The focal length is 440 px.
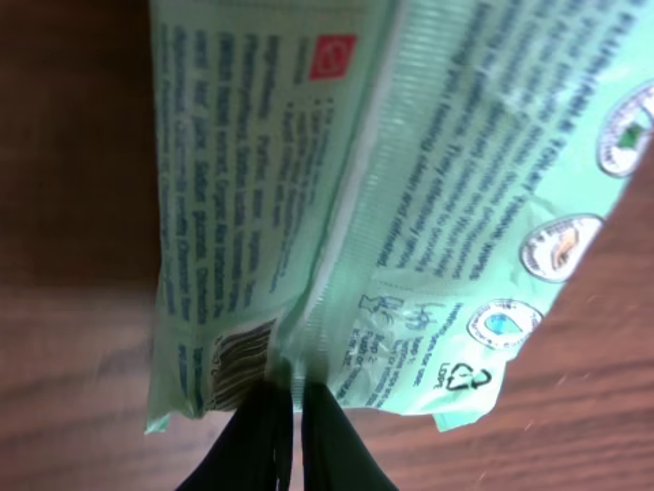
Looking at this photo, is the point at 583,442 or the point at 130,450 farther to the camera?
the point at 583,442

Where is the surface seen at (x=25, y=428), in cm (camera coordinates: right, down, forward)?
(-7.3, 4.4, 10.1)

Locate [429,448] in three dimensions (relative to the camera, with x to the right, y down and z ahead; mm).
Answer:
(30, 59, 131)

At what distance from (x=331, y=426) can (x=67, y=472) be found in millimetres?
84

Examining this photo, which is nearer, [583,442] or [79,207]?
[79,207]

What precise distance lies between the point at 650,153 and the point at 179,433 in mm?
125

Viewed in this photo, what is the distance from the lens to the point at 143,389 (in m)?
0.101

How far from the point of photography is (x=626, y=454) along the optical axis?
0.491ft

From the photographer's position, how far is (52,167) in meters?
0.074

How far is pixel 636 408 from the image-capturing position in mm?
138

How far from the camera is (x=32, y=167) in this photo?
74 millimetres

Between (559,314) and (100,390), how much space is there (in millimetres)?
113

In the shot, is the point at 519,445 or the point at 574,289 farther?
the point at 519,445

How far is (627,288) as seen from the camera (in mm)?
114

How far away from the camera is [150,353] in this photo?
9.7cm

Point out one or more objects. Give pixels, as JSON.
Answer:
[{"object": "pale green wipes packet", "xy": [427, 191]}]

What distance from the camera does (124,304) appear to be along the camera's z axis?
0.090 m

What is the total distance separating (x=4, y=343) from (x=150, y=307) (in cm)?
3.2
